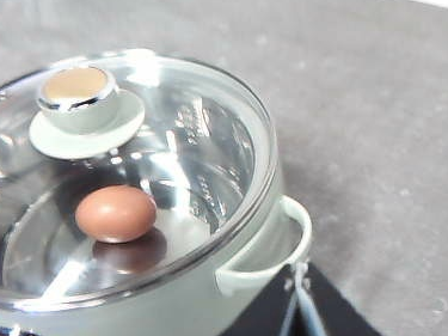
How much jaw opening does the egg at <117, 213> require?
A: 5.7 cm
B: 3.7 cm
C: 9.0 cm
A
